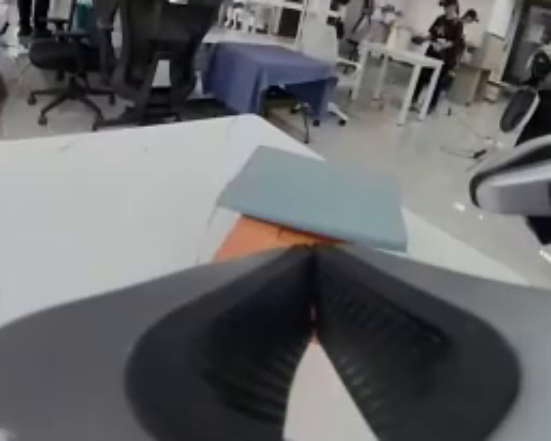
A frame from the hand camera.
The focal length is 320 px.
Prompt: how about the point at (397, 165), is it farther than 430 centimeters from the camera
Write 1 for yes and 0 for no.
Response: 0

